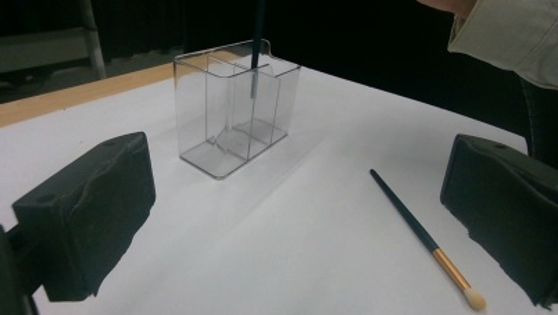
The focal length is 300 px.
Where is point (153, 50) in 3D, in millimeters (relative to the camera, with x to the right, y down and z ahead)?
(-1038, -882, 2466)

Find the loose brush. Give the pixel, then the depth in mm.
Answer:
[419, 231], 258 mm

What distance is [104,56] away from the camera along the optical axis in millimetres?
2179

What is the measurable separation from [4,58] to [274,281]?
174.9cm

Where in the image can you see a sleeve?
(517, 32)

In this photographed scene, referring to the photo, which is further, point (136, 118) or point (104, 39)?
point (104, 39)

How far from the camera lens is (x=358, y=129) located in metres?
0.408

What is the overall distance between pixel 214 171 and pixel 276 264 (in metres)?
0.114

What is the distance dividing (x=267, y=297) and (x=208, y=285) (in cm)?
3.9

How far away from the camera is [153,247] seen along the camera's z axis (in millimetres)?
216

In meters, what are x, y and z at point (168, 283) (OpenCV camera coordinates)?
(-0.072, 0.083, 0.196)

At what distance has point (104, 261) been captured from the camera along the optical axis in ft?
0.207

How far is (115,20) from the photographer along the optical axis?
212.9 cm

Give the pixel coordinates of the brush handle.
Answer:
(257, 38)

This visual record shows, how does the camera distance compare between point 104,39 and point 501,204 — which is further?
point 104,39

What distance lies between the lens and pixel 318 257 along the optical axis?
22.9cm

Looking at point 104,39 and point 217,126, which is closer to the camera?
point 217,126

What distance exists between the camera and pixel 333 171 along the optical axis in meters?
0.323

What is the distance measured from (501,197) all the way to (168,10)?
2.804m

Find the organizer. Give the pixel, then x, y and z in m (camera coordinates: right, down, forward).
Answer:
(235, 115), at (-0.038, -0.036, 0.261)

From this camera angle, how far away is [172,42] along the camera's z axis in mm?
2566
